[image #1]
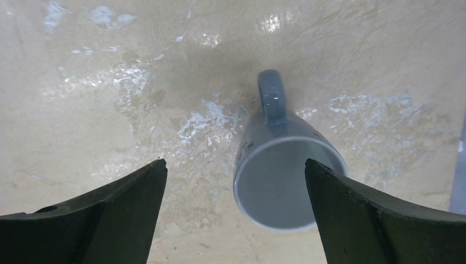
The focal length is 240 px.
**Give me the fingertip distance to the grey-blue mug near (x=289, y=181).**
The fingertips are 3.5 cm from the grey-blue mug near (x=289, y=181).

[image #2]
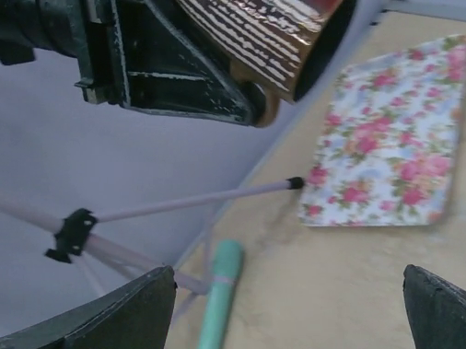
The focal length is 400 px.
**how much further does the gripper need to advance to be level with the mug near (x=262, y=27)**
That'd be 11.8 cm.

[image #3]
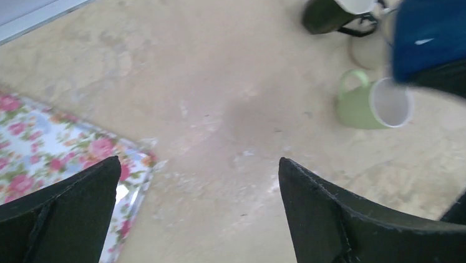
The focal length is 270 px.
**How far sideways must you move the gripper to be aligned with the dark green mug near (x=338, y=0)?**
Something like 20.3 cm to the right.

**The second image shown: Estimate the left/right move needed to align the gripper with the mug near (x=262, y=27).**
My estimate is 1.2 cm to the left.

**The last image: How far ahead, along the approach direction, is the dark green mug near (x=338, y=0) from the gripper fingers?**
33.0 cm from the fingertips.

